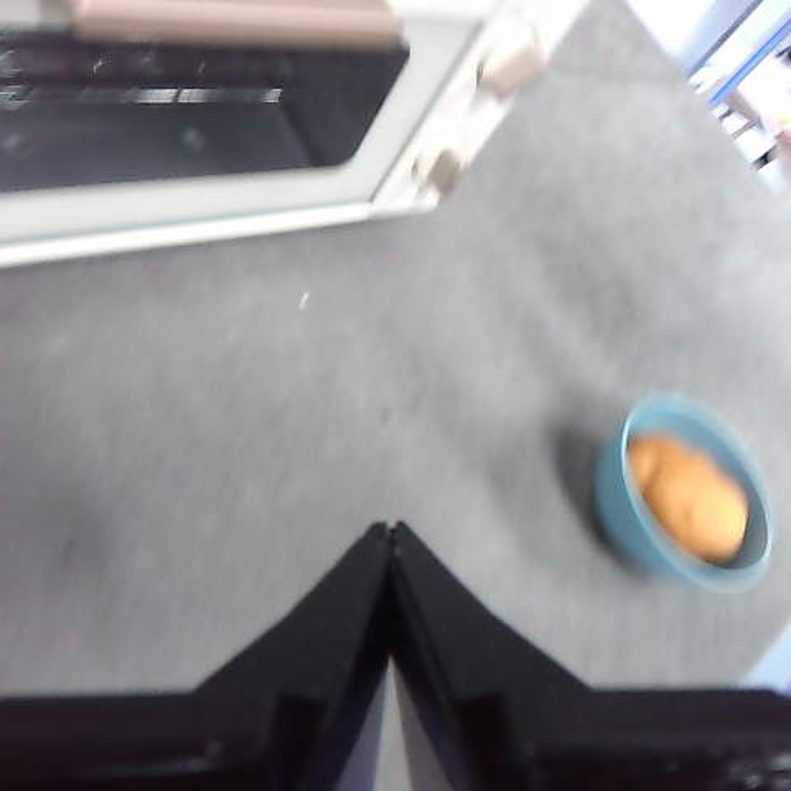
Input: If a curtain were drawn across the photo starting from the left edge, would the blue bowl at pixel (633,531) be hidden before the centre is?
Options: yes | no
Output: no
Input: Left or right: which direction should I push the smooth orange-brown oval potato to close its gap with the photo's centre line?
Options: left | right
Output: left
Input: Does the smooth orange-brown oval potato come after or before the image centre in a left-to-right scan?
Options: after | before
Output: after
